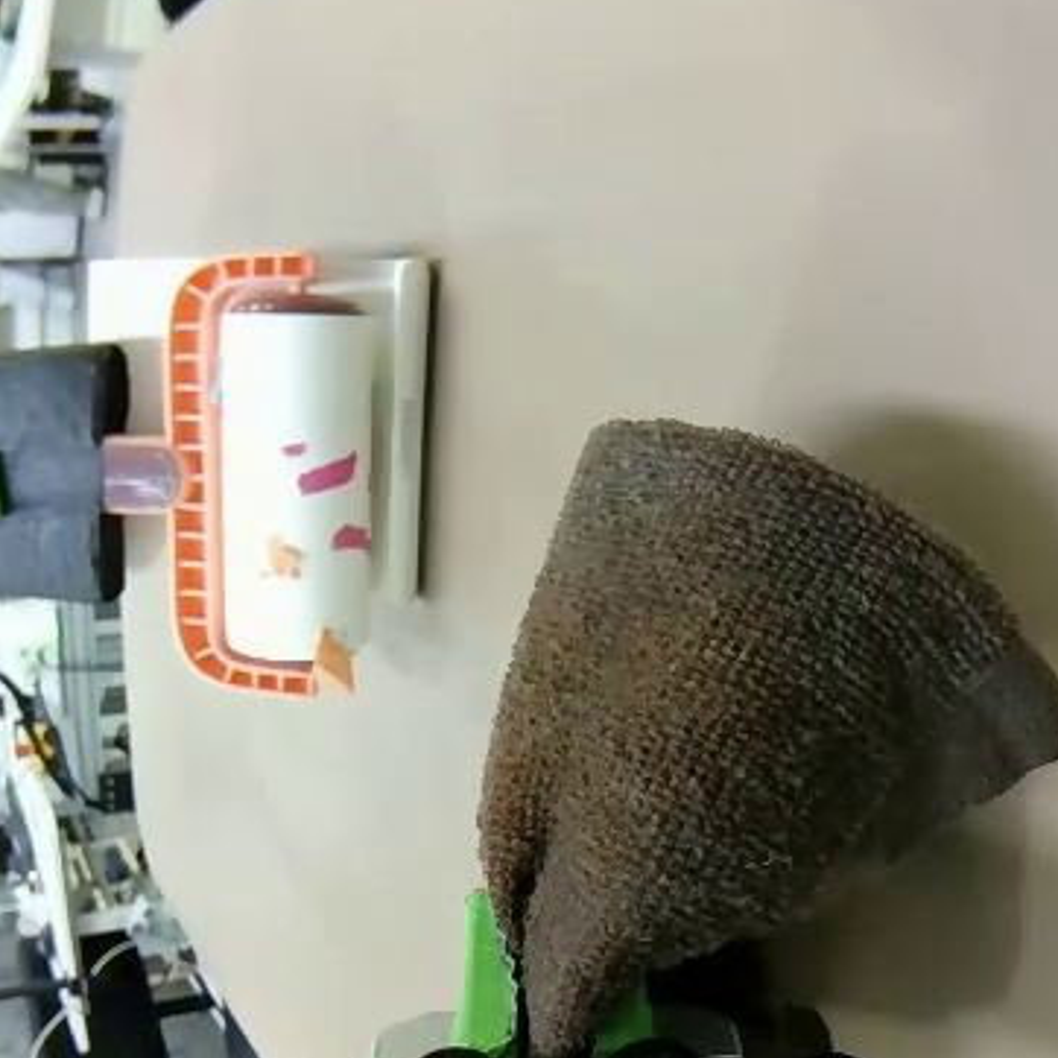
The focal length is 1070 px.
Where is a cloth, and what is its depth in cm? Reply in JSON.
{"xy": [767, 685], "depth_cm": 11.4}
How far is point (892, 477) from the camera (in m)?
0.18
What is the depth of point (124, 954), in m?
2.27
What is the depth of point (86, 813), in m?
2.02
